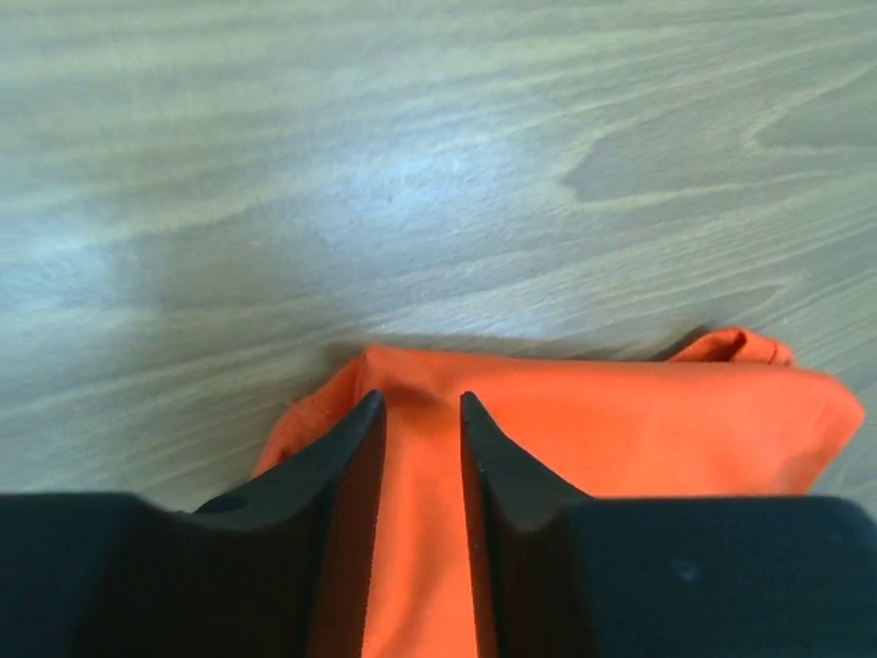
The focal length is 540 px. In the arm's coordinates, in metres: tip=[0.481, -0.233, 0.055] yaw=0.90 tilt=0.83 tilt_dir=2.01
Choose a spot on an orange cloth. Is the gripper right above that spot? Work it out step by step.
Orange cloth: pixel (726, 418)
Spot straight below the gripper: (405, 394)
Gap right in the picture ≈ 0.126 m
Gap up in the picture ≈ -0.021 m
Picture right, in the arm's axes = (cos(yaw), sin(yaw)) = (cos(0.90), sin(0.90)) = (0.622, 0.783)
Picture up, in the arm's axes = (-sin(yaw), cos(yaw)) = (-0.783, 0.622)
Move = gap right * picture right + gap up * picture up = 0.126 * (0.622, 0.783) + (-0.021) * (-0.783, 0.622) = (0.095, 0.086) m
New position = tip + move = (0.481, -0.233) + (0.095, 0.086) = (0.576, -0.147) m
Distance to move = sqrt(0.095^2 + 0.086^2) = 0.128 m
Lined up (within 0.02 m)? 0.128 >= 0.02, so no
